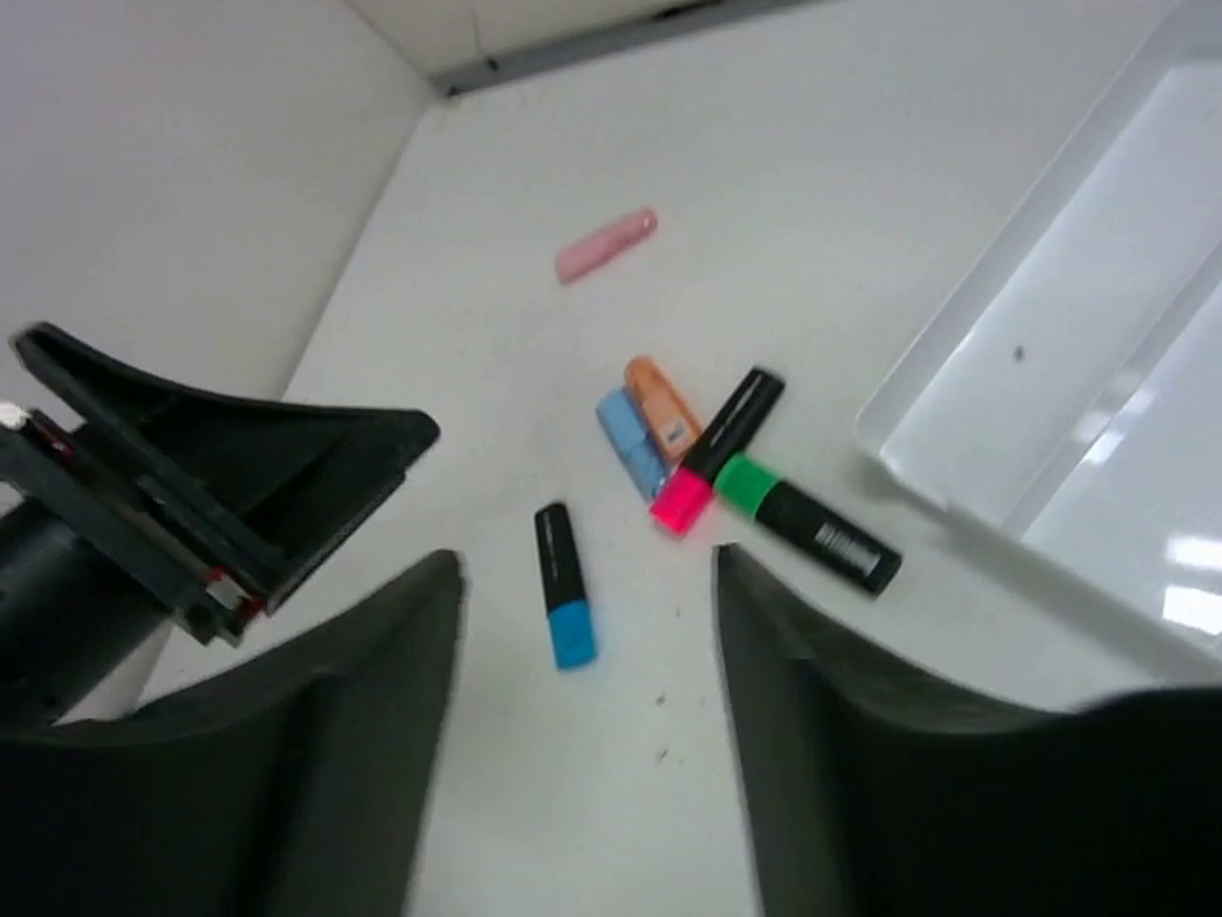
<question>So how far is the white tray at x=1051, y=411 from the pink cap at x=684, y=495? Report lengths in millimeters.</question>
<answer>roughly 183 mm</answer>
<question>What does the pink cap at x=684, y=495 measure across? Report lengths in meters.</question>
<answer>roughly 0.026 m</answer>
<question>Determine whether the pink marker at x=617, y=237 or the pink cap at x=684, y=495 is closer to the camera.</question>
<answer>the pink cap</answer>
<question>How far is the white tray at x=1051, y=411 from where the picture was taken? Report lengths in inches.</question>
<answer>roughly 13.3 in</answer>
